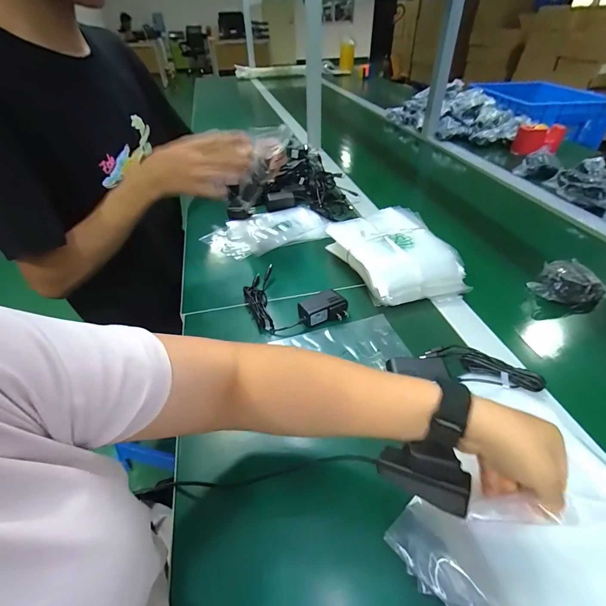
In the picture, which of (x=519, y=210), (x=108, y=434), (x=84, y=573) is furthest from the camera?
(x=519, y=210)

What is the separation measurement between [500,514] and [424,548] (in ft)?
0.239

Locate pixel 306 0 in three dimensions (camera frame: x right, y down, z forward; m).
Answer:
(0.010, -0.981, 1.086)

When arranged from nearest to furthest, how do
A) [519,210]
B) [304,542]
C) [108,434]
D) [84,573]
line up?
[84,573]
[108,434]
[304,542]
[519,210]

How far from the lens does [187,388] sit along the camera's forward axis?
0.276m

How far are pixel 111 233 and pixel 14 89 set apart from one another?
0.704ft

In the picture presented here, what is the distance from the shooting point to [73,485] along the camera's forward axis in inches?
7.06

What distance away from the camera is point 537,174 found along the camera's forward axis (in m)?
0.932

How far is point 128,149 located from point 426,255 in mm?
554

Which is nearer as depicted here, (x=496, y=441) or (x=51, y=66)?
(x=496, y=441)

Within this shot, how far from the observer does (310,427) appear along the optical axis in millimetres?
299

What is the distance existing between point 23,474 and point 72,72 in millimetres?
610

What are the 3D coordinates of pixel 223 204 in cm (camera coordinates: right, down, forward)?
(-18.7, -23.1, 78.4)

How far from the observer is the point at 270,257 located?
2.173 ft

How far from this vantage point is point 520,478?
25.9 centimetres

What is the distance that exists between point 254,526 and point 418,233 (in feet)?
1.621

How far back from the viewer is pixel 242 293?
563 mm

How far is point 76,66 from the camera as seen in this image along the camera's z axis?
525 millimetres

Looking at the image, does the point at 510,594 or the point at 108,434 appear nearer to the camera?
the point at 108,434

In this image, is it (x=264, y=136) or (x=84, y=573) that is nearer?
(x=84, y=573)

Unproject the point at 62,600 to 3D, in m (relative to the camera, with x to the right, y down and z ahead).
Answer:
(-0.110, 0.136, 0.153)

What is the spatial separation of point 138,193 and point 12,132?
0.561ft

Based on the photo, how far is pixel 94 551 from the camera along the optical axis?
0.559ft
